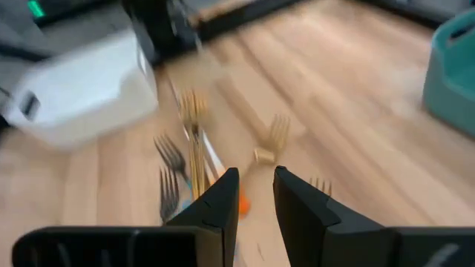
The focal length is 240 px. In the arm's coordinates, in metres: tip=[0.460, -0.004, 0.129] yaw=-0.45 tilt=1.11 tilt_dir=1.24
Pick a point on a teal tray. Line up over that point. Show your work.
Teal tray: pixel (449, 86)
Where the gripper would land: (285, 259)
Gap right in the image ~ 0.172 m
Gap up in the image ~ 0.123 m
Image right, in the arm's axes = (cos(yaw), sin(yaw)) = (cos(-0.45), sin(-0.45)) = (0.900, -0.435)
Image up, in the arm's axes = (-sin(yaw), cos(yaw)) = (0.435, 0.900)
Move = gap right * image right + gap up * image up = 0.172 * (0.900, -0.435) + 0.123 * (0.435, 0.900) = (0.208, 0.036) m
New position = tip + move = (0.460, -0.004) + (0.208, 0.036) = (0.668, 0.032) m
Distance to move = sqrt(0.208**2 + 0.036**2) = 0.211 m
Lined up to begin with (within 0.02 m)? 0.211 >= 0.02, so no
